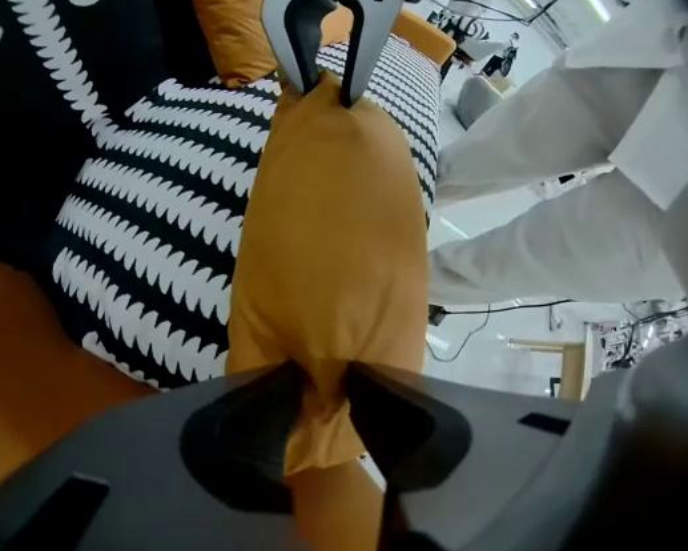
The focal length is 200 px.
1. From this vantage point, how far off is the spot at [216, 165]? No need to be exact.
196mm
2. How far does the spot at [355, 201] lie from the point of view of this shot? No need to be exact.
113mm
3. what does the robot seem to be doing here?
handling a cushion on a sofa
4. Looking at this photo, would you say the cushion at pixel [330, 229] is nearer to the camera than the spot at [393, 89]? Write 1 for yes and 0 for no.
1
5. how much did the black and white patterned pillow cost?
i can't tell its price from the photo.
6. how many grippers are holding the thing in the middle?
two
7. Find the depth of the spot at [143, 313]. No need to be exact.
141mm
